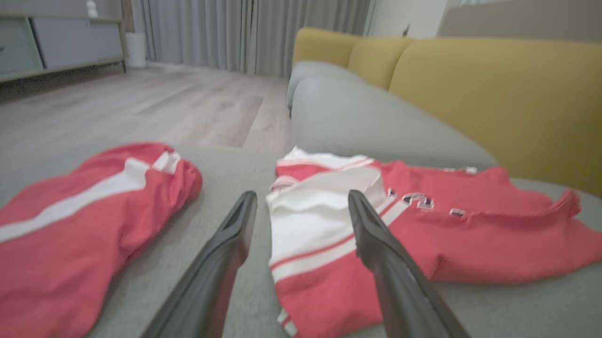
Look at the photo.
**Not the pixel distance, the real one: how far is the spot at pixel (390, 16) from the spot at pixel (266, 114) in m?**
1.74

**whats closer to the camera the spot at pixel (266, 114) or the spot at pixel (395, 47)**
spot at pixel (395, 47)

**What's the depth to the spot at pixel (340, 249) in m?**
0.18

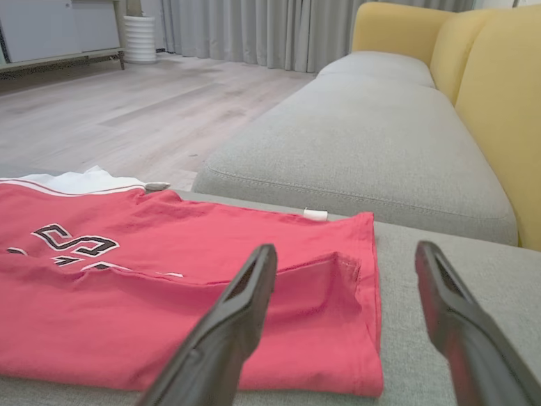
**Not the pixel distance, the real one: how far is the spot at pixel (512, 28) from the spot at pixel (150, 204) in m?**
1.01

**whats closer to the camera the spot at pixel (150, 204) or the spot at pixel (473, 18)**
spot at pixel (150, 204)

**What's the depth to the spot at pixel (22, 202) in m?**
0.37

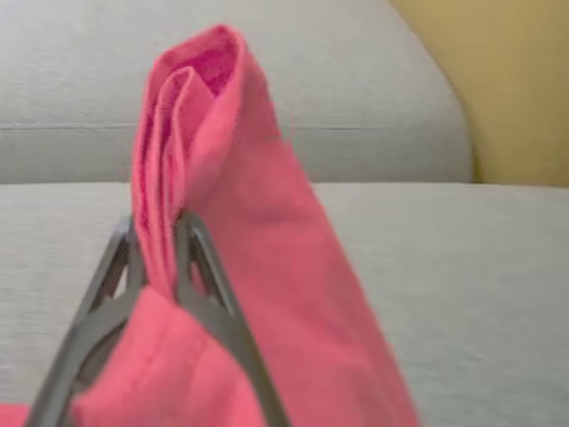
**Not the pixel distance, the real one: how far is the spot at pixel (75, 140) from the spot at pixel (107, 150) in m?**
0.03

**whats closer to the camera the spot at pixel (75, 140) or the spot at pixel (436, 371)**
spot at pixel (436, 371)

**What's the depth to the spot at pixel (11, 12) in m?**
0.50

